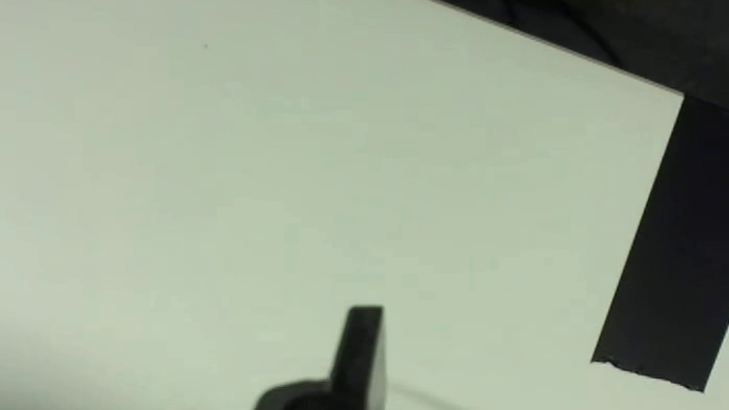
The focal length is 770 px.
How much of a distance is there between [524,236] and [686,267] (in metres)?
0.067

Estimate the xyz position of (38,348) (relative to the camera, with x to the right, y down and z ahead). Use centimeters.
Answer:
(-13.4, 6.0, 33.1)

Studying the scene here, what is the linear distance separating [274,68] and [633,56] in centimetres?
89.1

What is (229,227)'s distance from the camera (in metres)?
0.315

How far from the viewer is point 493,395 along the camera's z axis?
12.53 inches

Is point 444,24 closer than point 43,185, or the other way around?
point 444,24

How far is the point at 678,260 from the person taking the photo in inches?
11.85

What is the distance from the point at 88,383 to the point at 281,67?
155 millimetres

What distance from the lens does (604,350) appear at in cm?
31.0

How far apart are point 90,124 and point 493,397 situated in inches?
7.70

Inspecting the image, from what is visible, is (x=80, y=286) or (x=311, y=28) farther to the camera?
(x=80, y=286)

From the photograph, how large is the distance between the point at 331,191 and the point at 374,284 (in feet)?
0.137

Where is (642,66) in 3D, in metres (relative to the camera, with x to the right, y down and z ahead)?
(0.398, -0.198, 1.075)

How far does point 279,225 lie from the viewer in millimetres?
313

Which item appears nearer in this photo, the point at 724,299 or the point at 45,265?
the point at 724,299

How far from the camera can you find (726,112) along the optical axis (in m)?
0.292

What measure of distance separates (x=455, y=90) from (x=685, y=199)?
0.102m

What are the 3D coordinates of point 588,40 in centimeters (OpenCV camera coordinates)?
(31.9, -23.4, 107.6)

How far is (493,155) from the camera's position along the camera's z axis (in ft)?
0.987

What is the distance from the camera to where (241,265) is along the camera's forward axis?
31.7 centimetres

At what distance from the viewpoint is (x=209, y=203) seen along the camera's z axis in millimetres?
314
